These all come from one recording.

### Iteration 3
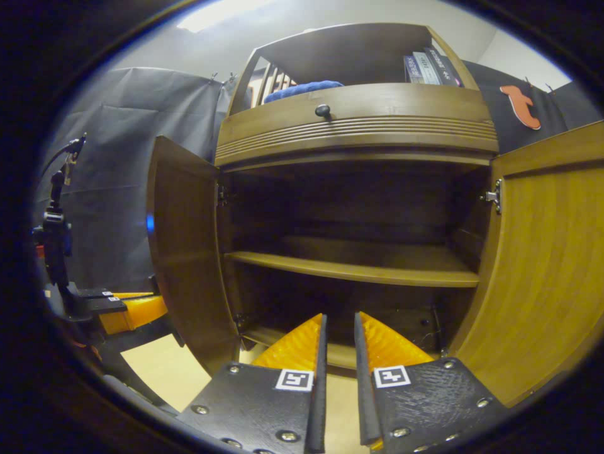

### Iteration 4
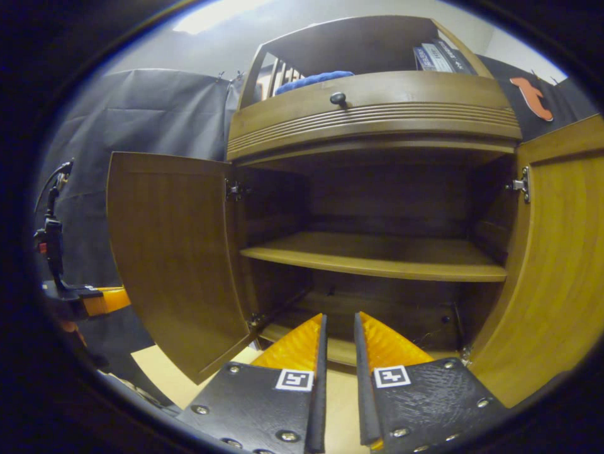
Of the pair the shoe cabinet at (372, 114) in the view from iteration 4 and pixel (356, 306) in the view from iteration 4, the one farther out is pixel (356, 306) in the view from iteration 4.
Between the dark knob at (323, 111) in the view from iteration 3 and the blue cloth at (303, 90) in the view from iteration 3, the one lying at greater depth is the blue cloth.
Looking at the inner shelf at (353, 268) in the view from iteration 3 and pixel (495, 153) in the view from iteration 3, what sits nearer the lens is pixel (495, 153) in the view from iteration 3.
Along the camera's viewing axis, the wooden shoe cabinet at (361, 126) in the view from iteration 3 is 26cm out.
